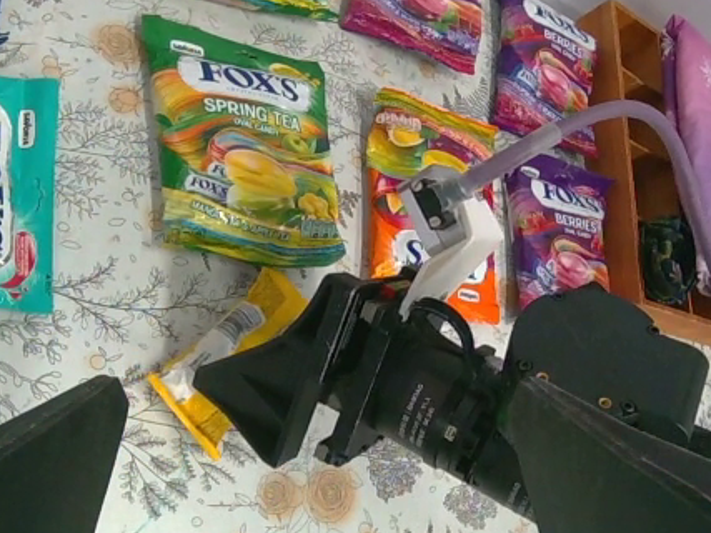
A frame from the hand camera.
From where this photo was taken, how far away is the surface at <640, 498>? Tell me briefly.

The range from the camera to the surface at <640, 498> is 3.6 inches.

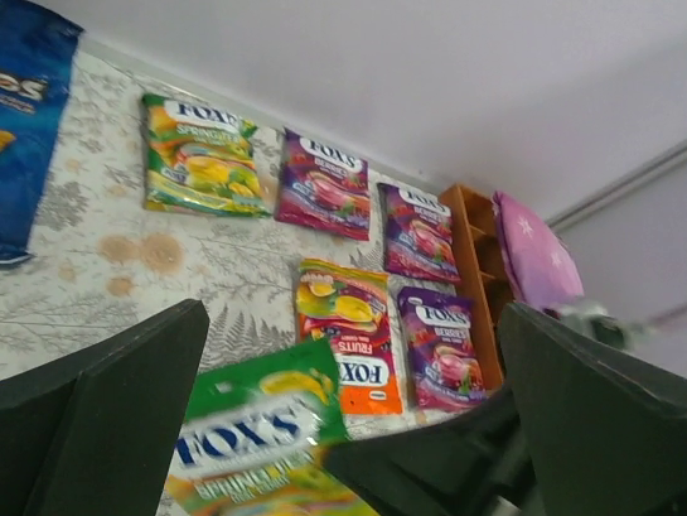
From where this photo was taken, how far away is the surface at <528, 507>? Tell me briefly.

The range from the camera to the surface at <528, 507> is 9.1 inches.

